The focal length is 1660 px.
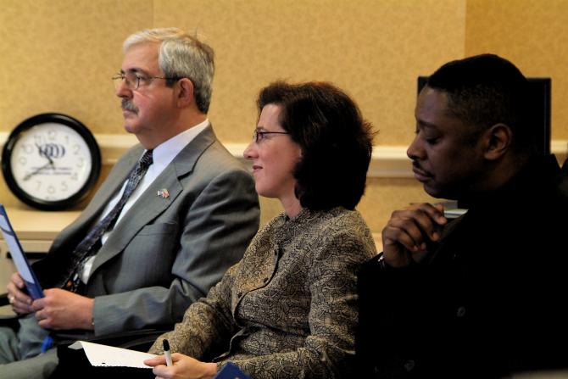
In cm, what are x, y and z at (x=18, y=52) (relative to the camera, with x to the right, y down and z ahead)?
(-125, -64, 778)

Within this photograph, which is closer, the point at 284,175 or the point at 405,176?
the point at 284,175

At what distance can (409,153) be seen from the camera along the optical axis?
3.46 metres

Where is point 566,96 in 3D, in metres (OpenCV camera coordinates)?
(1.36, -0.45, 7.99)

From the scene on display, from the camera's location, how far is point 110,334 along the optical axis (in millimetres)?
4770

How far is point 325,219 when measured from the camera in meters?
4.14

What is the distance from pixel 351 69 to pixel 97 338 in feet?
9.76

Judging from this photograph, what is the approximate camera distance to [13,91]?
7.80m

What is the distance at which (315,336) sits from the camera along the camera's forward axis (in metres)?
3.79

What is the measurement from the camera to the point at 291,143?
14.1 feet

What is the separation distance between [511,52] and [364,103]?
3.23 ft

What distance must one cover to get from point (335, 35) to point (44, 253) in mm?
1615

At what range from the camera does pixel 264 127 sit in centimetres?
439

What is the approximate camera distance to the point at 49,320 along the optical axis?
517 cm

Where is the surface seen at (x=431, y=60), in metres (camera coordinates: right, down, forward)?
(0.65, -0.57, 7.31)

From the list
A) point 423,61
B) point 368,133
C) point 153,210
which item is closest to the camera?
point 368,133

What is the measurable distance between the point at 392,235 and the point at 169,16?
3.98 metres

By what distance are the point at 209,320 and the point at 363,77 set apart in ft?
9.83

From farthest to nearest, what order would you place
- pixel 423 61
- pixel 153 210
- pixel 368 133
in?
pixel 423 61
pixel 153 210
pixel 368 133

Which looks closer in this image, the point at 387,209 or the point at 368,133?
the point at 368,133

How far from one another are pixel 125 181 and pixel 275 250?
194 centimetres

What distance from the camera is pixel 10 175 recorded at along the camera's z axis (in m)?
7.61
